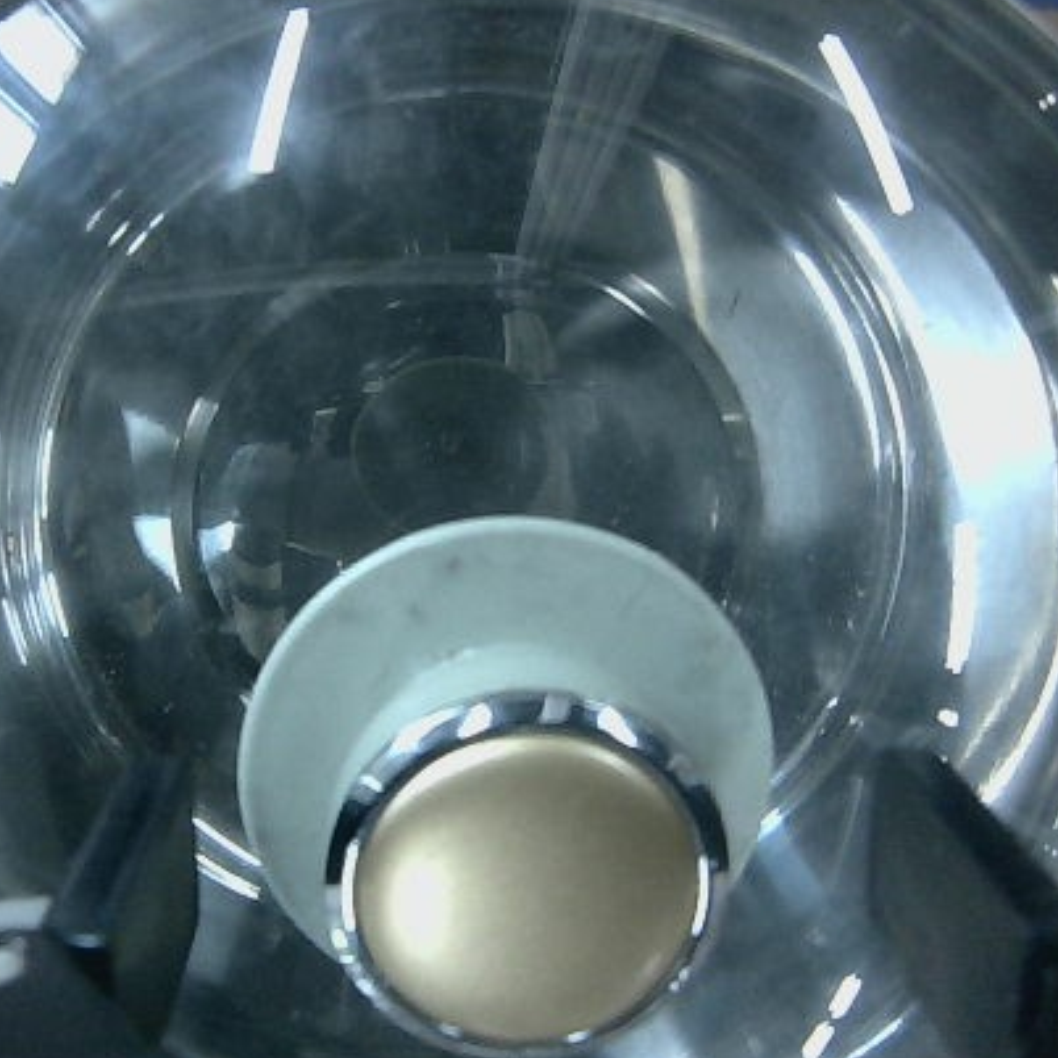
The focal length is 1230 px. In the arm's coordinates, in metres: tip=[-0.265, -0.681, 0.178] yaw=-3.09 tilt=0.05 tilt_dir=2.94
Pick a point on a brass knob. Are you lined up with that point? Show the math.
Brass knob: pixel (543, 885)
Spot straight below the gripper: (531, 799)
Gap right in the image ≈ 0.000 m
Gap up in the image ≈ 0.001 m
Image right, in the arm's axes = (cos(yaw), sin(yaw)) = (cos(-3.09), sin(-3.09)) = (-0.999, -0.052)
Image up, in the arm's axes = (-sin(yaw), cos(yaw)) = (0.052, -0.999)
Move = gap right × image right + gap up × image up = 0.000 × (-0.999, -0.052) + 0.001 × (0.052, -0.999) = (0.000, -0.001) m
Target = tip + move = (-0.265, -0.681) + (0.000, -0.001) = (-0.265, -0.682) m
Distance to move = √(0.000² + (-0.001)²) = 0.001 m
Lined up (within 0.02 m)? 0.001 < 0.02, so yes
